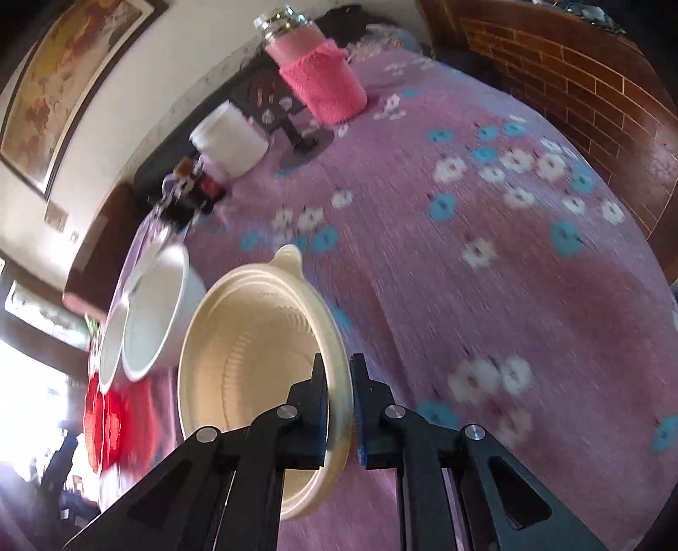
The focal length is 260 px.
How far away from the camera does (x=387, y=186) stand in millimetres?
200

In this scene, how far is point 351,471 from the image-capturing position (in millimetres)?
124

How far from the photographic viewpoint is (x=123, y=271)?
1.754 feet

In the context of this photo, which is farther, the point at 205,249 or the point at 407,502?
the point at 205,249

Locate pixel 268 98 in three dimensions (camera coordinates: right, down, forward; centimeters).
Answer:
(-7.9, -22.9, 23.8)

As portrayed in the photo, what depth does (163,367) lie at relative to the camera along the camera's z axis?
205 millimetres

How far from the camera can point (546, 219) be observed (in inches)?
4.66

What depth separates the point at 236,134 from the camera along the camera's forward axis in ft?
1.001

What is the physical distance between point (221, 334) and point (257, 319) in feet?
0.105

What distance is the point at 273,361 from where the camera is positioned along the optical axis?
170 mm

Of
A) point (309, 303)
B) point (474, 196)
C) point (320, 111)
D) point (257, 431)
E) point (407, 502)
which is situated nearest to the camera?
point (407, 502)

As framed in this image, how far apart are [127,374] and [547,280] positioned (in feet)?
1.200

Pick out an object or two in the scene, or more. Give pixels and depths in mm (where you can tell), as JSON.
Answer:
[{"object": "bench", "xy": [600, 102]}, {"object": "pink-sleeved bottle", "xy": [322, 80], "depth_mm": 228}, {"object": "cream bowl", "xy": [254, 364], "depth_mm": 174}, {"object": "white cup", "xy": [231, 140], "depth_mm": 305}]

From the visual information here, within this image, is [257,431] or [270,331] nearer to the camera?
[257,431]

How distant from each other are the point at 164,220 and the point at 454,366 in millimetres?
471

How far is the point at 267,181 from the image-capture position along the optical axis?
0.302m

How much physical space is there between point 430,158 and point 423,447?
0.206 metres

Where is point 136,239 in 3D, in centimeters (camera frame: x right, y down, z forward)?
(-58.9, -15.8, 59.4)
